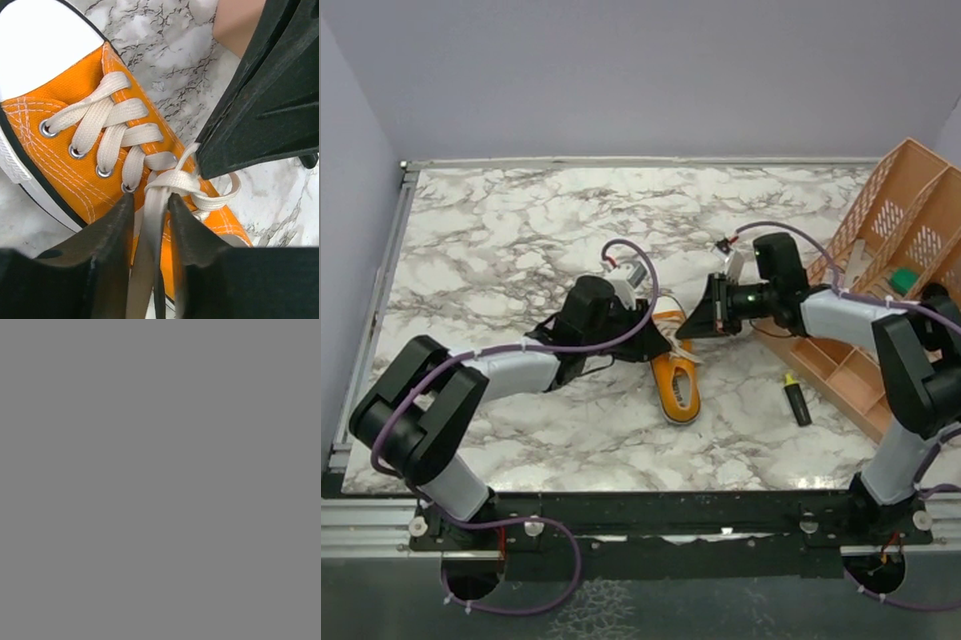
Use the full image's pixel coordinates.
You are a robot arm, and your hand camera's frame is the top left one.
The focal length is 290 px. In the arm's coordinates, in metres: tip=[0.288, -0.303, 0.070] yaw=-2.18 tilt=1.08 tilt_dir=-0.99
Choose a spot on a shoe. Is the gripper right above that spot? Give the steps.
Shoe: at (60, 169)
Going straight down, the gripper lands at: (151, 199)
Error right in the image ≈ -0.041 m
Error up in the image ≈ 0.015 m
Image right, in the arm's axes = (cos(yaw), sin(yaw)) = (cos(-2.18), sin(-2.18)) = (-0.572, -0.820)
Image up, in the arm's axes = (-sin(yaw), cos(yaw)) = (0.820, -0.572)
Move = error right * image right + error up * image up = -0.041 * (-0.572, -0.820) + 0.015 * (0.820, -0.572) = (0.036, 0.025) m
New position = tip + move = (0.288, -0.303) + (0.036, 0.025) = (0.324, -0.278) m
Length of the move = sqrt(0.036^2 + 0.025^2) = 0.044 m
Lined up (within 0.02 m)? 0.044 >= 0.02, so no
